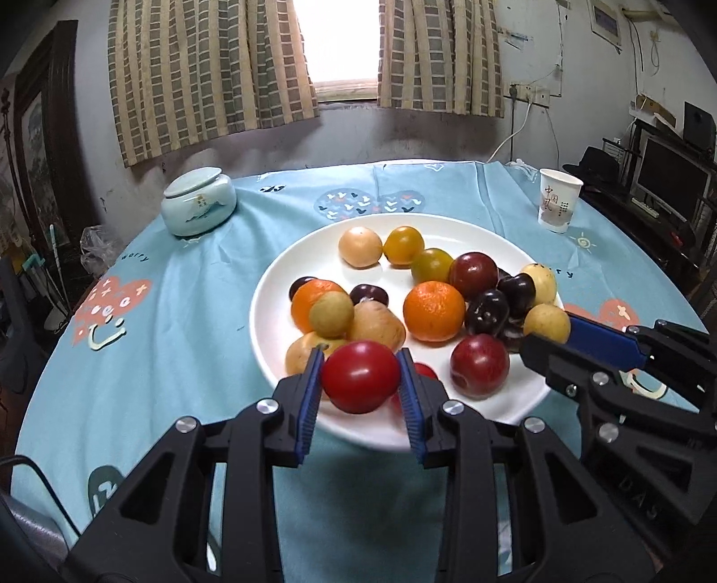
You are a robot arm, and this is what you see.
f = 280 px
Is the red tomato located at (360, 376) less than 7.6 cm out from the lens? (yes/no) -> No
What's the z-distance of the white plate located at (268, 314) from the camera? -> 21.0 cm
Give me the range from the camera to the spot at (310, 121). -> 87.7 cm
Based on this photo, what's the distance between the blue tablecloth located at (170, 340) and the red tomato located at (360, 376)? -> 21.4 cm
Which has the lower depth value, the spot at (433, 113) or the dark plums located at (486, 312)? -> The dark plums located at (486, 312)
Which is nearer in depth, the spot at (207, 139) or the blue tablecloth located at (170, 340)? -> The blue tablecloth located at (170, 340)
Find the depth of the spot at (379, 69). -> 68.1 cm
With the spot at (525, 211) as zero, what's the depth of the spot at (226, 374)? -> -19.0 cm
